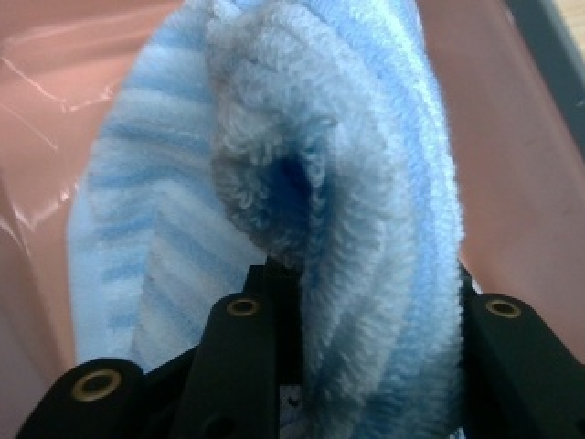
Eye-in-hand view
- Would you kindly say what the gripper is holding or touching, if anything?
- A fluffy blue cloth
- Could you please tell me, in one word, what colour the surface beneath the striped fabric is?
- Pink
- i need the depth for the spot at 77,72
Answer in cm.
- Roughly 18.0 centimeters.
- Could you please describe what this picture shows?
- A black gripper is seen up close with a soft, striped blue and white towel between its fingers, above a shiny pinkish surface.
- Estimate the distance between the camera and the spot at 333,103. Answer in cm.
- Roughly 7.0 centimeters.
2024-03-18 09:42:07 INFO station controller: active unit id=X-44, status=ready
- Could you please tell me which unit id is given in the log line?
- X-44
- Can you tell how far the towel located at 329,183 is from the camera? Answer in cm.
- Roughly 7.0 centimeters.
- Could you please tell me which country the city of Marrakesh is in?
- Marrakesh is in Morocco.
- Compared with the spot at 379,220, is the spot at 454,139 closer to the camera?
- Nope.
